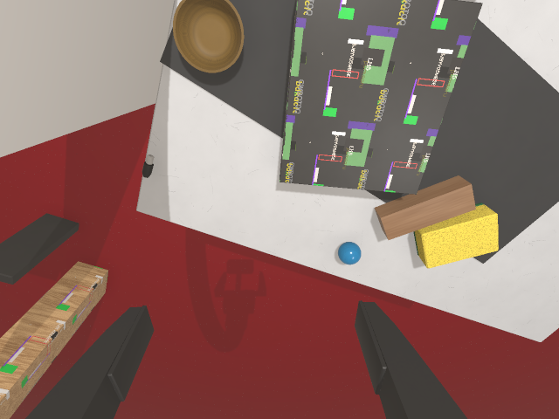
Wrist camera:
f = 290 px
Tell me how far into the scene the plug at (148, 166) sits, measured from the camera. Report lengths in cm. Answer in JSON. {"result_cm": 43.5}
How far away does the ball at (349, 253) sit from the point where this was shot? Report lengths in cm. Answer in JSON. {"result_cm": 47.9}
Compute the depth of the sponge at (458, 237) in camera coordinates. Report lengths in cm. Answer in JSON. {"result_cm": 45.4}
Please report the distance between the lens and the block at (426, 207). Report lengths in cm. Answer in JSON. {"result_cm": 43.5}
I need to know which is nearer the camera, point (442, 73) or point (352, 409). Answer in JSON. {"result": "point (442, 73)"}
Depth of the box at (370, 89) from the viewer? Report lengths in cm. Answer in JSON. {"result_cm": 34.9}
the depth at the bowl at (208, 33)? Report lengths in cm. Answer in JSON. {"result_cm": 36.0}
